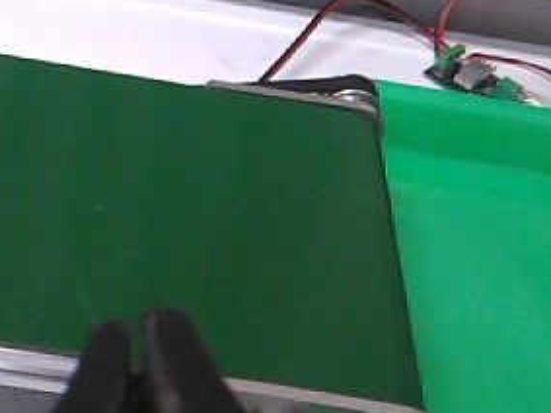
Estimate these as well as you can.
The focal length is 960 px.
The distance from the camera to the spot at (x=522, y=365) is 17.1 inches.
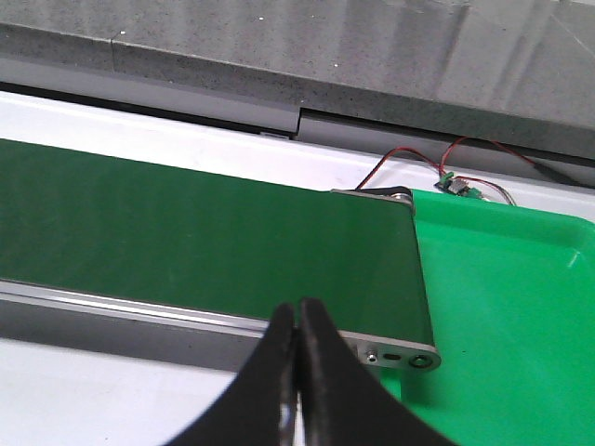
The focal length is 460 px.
The distance from the camera to the spot at (x=36, y=322) is 12.8 inches.
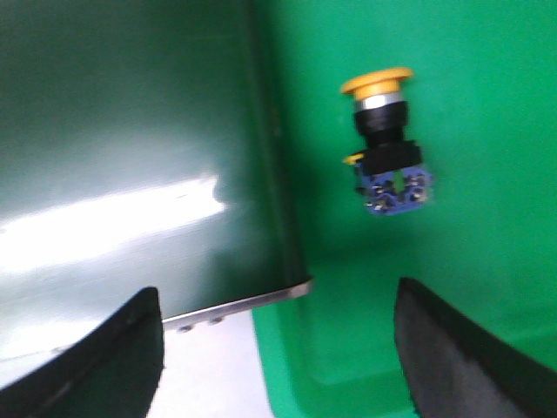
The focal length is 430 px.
The distance from the camera to the spot at (x=240, y=48) is 7.5 inches.
